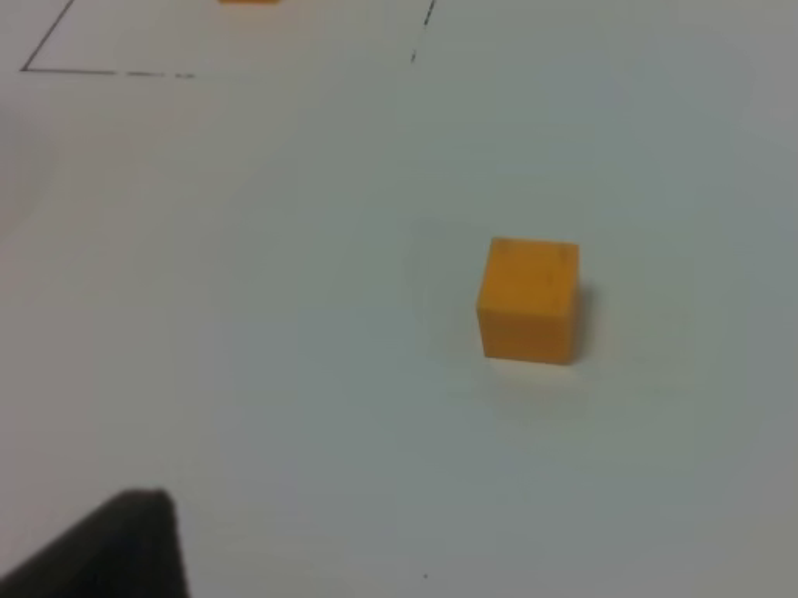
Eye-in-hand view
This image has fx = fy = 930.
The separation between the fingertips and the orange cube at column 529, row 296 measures 27.2 cm.
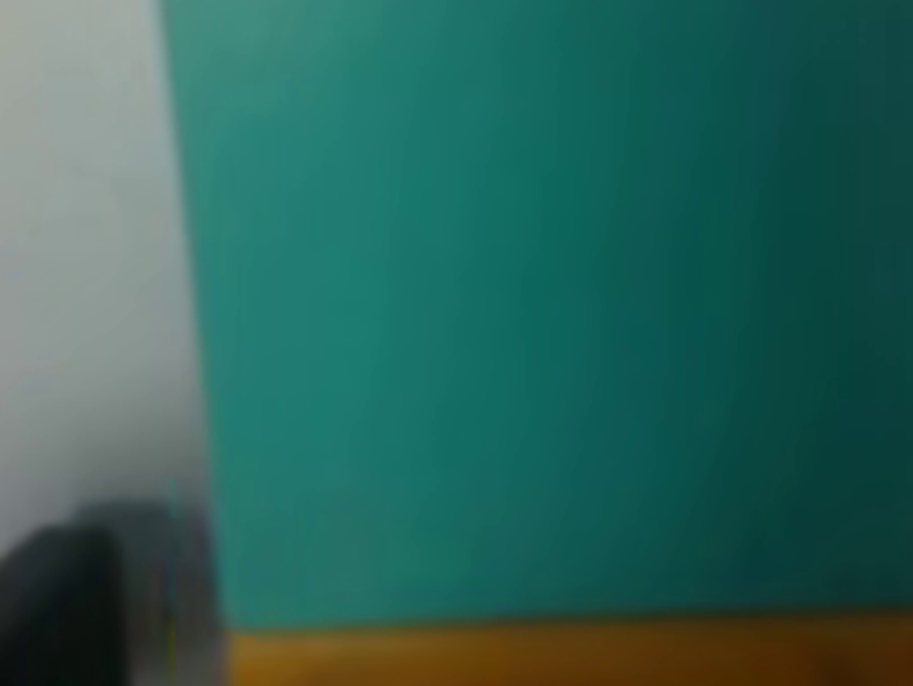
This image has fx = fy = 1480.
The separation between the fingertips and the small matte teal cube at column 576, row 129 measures 5.2 cm.
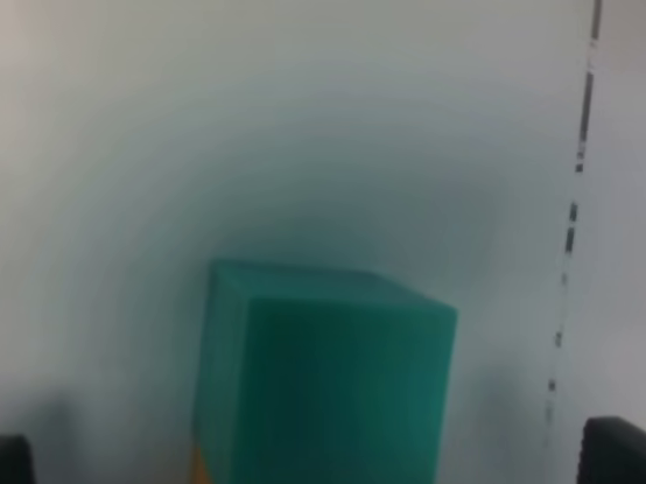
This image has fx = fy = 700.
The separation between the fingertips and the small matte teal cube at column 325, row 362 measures 1.9 cm.
